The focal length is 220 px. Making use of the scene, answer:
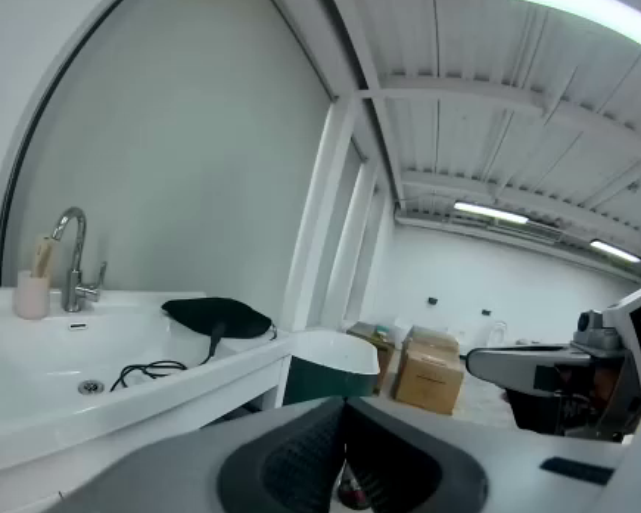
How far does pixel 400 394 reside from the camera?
1846 mm

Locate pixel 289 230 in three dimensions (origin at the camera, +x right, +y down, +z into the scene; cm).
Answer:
(-22.5, -18.9, 163.4)

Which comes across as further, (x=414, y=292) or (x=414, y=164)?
(x=414, y=292)

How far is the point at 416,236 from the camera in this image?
4.51 meters

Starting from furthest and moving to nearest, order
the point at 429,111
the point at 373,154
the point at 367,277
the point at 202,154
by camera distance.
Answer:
the point at 367,277, the point at 373,154, the point at 429,111, the point at 202,154

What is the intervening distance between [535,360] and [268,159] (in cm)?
146.5

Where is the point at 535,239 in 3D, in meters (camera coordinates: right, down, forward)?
(3.923, -0.452, 3.088)

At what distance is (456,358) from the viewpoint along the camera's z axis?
1853 millimetres

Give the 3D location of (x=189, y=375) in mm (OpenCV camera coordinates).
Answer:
(-241, 205, 339)

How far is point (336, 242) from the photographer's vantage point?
250.4cm

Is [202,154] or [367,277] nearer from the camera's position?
[202,154]

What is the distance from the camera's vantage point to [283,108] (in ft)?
4.42

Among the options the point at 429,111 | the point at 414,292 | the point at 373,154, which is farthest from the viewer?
the point at 414,292

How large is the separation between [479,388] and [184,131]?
3.68 metres

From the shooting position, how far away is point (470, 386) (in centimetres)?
218.2

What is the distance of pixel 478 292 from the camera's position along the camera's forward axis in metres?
3.81

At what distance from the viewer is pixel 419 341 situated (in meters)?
2.19

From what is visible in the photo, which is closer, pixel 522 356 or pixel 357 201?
pixel 522 356

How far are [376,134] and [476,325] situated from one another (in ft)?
12.89

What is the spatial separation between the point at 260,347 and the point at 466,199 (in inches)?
156.68

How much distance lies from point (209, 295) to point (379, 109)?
2193 millimetres

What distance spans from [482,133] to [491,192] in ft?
3.60

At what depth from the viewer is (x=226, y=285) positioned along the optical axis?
3.843 feet
